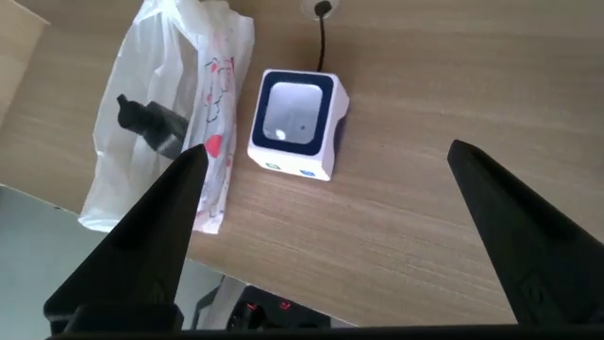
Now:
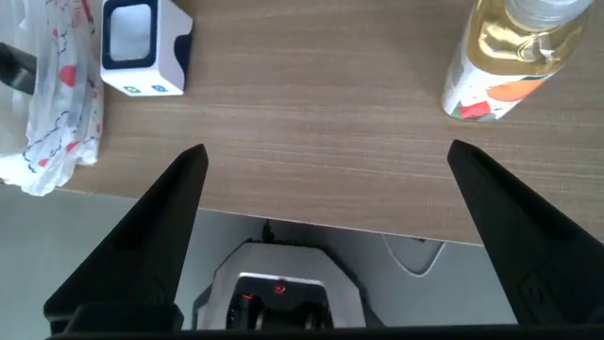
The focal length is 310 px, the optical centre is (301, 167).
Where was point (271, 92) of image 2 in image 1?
[438, 201]
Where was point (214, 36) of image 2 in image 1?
[369, 119]
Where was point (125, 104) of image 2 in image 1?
[255, 174]
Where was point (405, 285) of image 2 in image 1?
out of view
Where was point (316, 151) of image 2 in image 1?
[494, 289]
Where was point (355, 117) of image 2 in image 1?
hidden
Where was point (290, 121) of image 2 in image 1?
[461, 243]
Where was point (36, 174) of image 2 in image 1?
hidden
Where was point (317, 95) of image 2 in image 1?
hidden
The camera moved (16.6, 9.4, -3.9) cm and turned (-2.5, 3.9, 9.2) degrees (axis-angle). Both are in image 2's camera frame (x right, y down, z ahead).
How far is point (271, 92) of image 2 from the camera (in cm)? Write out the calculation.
Same point in image 1: (438, 201)
Lens distortion: small
Corrected for the turn = (438, 201) rotated by (2.5, -3.9, -9.2) degrees = (416, 167)
Shift in x = 416 − 271 = 145 px
Pixels from centre = 416 − 301 = 115 px
Depth = (focal length × move right − pixels from centre × move ahead) / shift = (310 × 16.6 − 115 × (-3.9)) / 145 = (5146 − (-448.5)) / 145 = 5594.5 / 145 = 38.6 cm
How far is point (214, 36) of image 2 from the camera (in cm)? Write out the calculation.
Same point in image 1: (369, 119)
Lens distortion: small
Corrected for the turn = (369, 119) rotated by (2.5, -3.9, -9.2) degrees = (338, 97)
Shift in x = 338 − 214 = 124 px
Pixels from centre = 338 − 301 = 37 px
Depth = (focal length × move right − pixels from centre × move ahead) / shift = (310 × 16.6 − 37 × (-3.9)) / 124 = (5146 − (-144.3)) / 124 = 5290.3 / 124 = 42.7 cm
